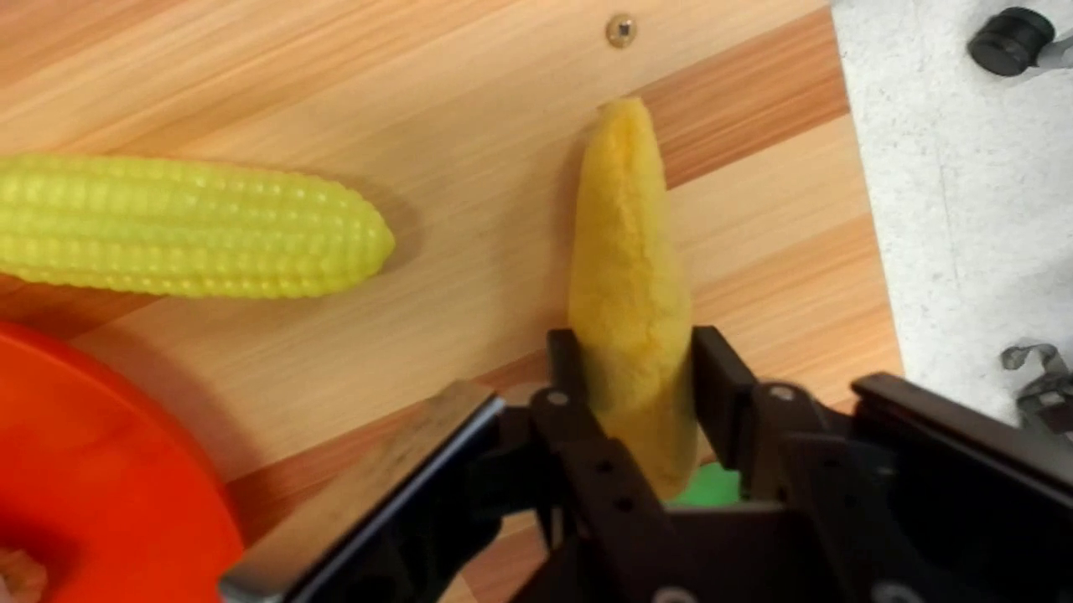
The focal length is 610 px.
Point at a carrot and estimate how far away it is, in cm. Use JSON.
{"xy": [626, 244], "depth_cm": 14.9}
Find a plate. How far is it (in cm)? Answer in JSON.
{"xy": [110, 469], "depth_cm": 18.1}
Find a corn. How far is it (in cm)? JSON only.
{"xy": [188, 226], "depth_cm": 13.4}
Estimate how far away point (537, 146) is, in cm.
16.5
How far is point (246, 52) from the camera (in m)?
0.15
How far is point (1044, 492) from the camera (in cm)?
9.5
